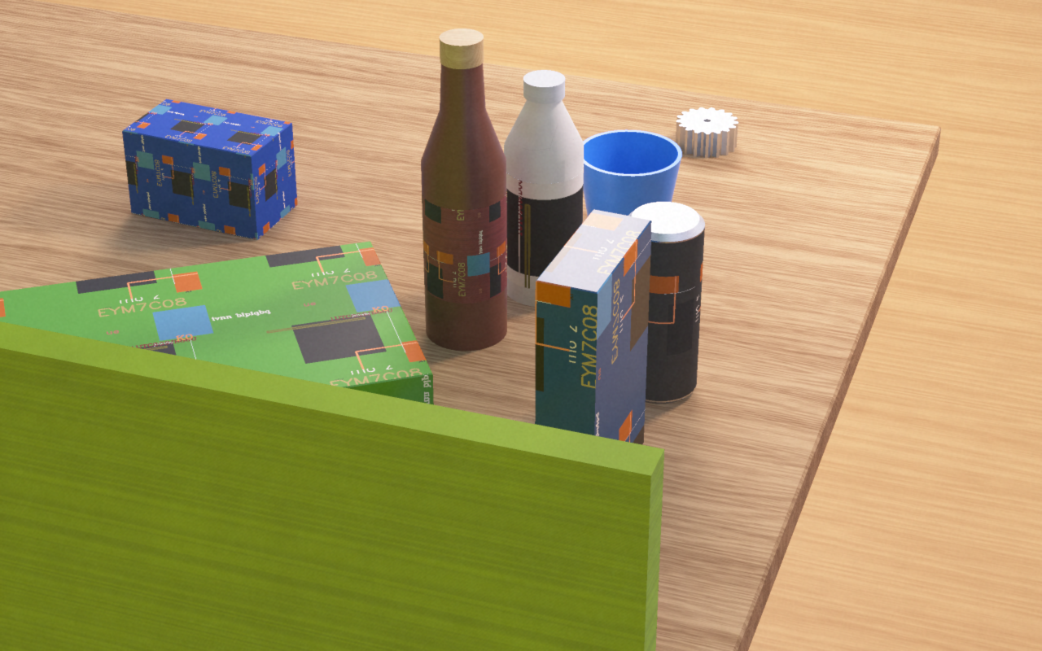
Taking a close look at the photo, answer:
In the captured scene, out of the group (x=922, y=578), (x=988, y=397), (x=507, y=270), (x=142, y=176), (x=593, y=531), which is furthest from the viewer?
(x=988, y=397)

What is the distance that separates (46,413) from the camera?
0.901 m

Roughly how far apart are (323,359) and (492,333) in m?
0.157

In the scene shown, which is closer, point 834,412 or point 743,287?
point 834,412

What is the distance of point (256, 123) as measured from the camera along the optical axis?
1.601m

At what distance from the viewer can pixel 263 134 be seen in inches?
62.33

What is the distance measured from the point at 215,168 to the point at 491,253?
0.919ft

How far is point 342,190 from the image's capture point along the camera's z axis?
5.460 feet

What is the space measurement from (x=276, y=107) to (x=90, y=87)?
0.593 ft

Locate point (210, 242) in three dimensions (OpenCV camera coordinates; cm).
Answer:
(-24.6, -6.6, 158.8)

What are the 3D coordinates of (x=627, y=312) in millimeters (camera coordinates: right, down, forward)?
(66, -8, 1245)

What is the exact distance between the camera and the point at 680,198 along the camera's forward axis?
1652mm

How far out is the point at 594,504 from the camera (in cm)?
82.3

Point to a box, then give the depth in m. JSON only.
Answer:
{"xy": [211, 168], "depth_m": 1.573}

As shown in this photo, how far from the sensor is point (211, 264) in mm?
1447

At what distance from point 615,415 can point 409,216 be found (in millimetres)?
416

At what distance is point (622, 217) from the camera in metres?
1.260

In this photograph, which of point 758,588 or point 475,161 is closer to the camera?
point 758,588
